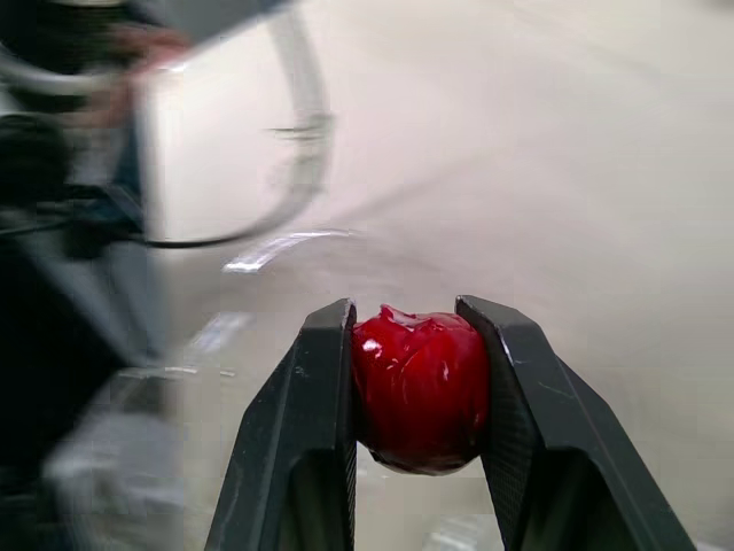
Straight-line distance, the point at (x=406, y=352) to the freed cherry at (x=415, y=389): 0.6 centimeters.
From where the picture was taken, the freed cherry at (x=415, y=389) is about 7.0 centimeters away.
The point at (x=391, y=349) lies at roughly 7.4 centimeters from the camera.
